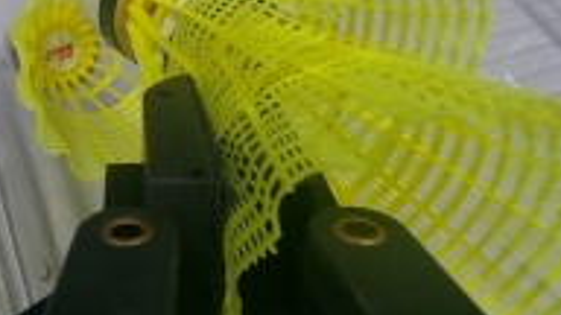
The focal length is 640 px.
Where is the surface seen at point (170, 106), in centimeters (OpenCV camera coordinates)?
(-1.6, -0.7, 9.2)

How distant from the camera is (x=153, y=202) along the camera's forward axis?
7.6cm

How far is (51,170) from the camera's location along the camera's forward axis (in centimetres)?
19.3

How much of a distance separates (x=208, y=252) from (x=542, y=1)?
250mm

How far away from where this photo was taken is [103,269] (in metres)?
0.063

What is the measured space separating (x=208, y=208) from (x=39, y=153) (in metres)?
0.135

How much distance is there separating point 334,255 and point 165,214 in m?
0.021

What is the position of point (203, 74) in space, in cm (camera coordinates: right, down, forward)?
(-1.3, -1.4, 10.5)

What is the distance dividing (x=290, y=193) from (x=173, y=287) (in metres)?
0.024

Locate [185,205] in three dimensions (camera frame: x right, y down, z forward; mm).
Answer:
(-12, 6, 77)

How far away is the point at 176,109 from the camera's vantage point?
3.62 inches

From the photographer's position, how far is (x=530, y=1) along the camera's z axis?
0.285m

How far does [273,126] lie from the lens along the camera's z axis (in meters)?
0.091

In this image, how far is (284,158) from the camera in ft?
0.280

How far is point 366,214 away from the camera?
3.09 inches

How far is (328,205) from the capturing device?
3.26 inches
